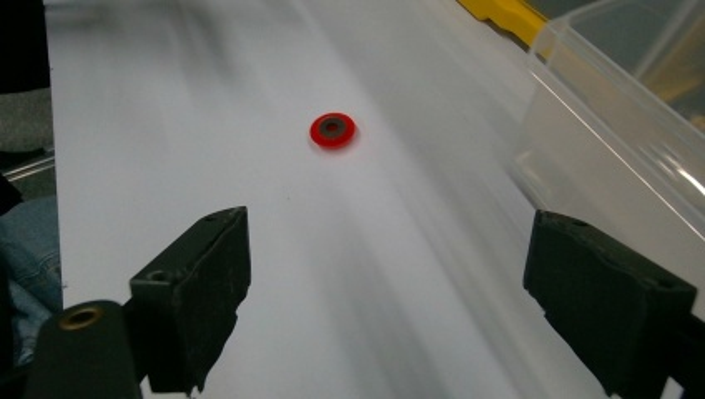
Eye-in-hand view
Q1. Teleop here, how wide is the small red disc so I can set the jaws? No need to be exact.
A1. 3 centimetres

